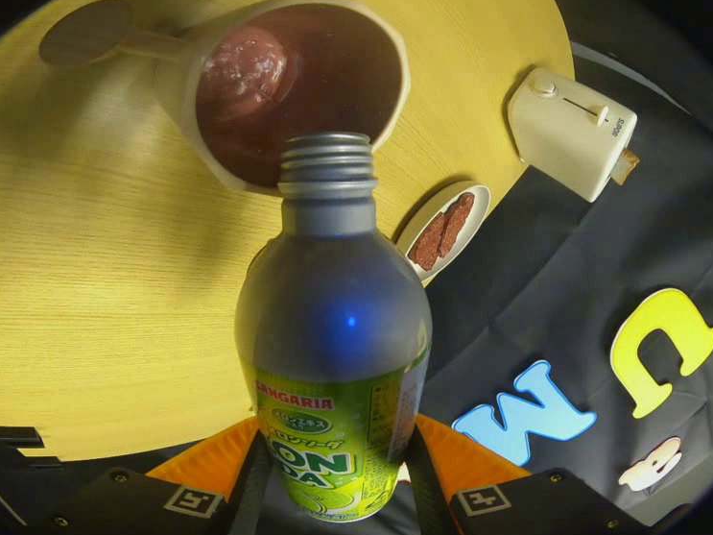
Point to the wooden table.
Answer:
(57, 271)

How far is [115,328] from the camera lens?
24.7cm

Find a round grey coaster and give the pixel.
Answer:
(86, 30)

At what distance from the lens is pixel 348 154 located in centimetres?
8.1

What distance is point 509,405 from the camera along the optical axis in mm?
653

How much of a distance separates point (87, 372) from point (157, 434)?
29.6 centimetres

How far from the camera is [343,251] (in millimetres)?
83

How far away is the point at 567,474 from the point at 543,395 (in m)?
0.732

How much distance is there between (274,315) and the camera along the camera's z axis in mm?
79

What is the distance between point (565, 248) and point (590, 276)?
9.7cm

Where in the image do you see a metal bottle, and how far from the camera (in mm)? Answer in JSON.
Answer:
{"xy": [333, 320], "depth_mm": 76}

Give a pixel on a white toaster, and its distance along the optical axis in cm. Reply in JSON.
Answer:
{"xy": [570, 131], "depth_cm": 28.5}

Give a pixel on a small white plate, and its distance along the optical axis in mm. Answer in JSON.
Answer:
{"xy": [445, 229], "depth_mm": 491}

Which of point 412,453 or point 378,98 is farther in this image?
point 378,98

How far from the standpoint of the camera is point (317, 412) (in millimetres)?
82

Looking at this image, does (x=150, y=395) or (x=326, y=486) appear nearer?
(x=326, y=486)

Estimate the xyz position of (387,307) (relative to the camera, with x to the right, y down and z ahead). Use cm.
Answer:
(0.8, 1.2, 8.1)

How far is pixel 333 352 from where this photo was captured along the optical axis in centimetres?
7.6

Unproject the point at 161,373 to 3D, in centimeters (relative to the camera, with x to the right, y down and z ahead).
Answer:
(-25.8, 15.5, 33.6)

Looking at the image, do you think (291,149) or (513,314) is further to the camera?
(513,314)

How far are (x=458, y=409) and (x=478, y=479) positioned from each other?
0.760 meters

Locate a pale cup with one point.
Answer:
(297, 88)

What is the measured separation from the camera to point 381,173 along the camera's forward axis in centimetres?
33.2
